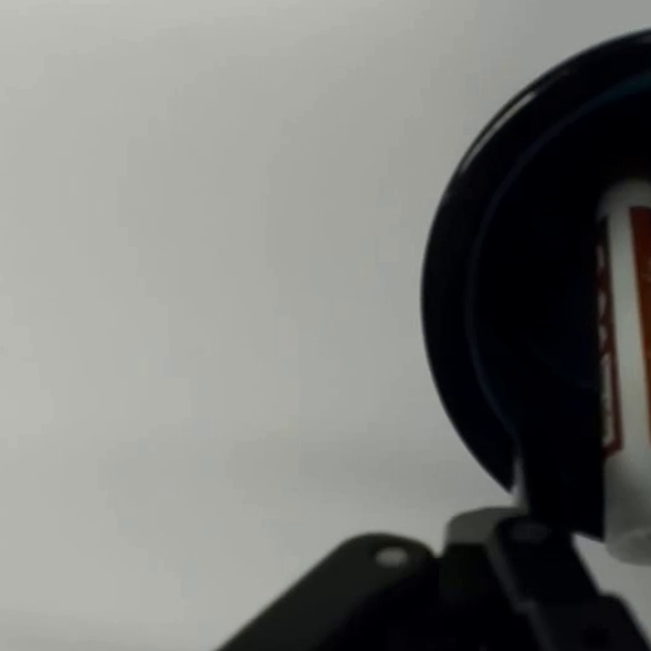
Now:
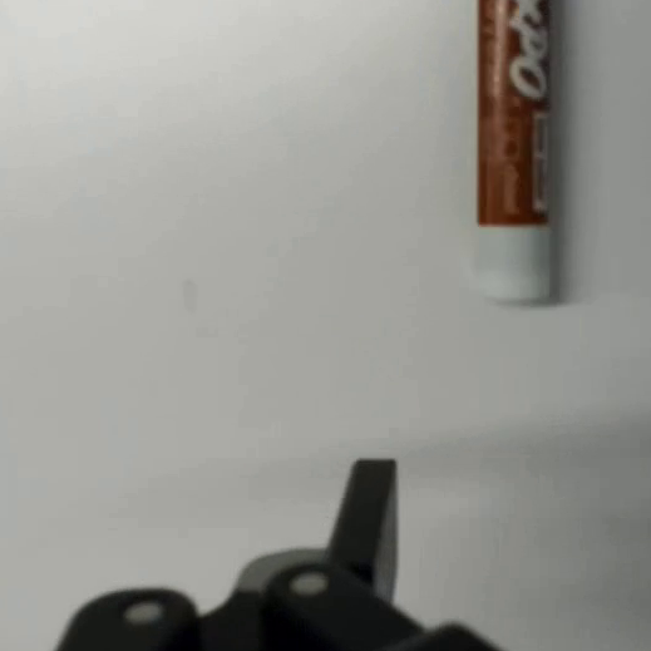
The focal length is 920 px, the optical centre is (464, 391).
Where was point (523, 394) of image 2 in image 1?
[116, 348]
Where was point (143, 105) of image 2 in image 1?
out of view
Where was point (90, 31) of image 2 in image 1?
out of view
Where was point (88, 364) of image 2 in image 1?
out of view
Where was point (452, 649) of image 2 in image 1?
on the gripper
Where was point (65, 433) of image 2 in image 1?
out of view
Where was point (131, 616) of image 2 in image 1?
on the gripper
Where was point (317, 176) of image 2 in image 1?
out of view
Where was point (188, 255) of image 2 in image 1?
out of view
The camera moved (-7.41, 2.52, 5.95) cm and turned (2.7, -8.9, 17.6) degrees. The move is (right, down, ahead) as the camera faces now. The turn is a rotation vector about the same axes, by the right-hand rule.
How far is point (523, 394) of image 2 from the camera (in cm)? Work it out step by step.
Same point in image 1: (116, 348)
Lens distortion: small
Corrected for the turn = (116, 348) rotated by (-2.7, 8.9, -17.6) degrees = (279, 473)
Parallax in x = 279 - 523 = -244 px
Pixels from centre = 279 - 464 = -185 px
Depth = (focal length * move right - pixels from centre * move ahead) / parallax = (920 * (-7.41) - (-185) * 5.95) / (-244) = (-6817.2 - (-1100.75)) / (-244) = -5716.45 / (-244) = 23.4 cm
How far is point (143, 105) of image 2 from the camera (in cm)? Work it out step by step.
Same point in image 1: out of view, so can't triangulate
Depth ≈ 22.8 cm
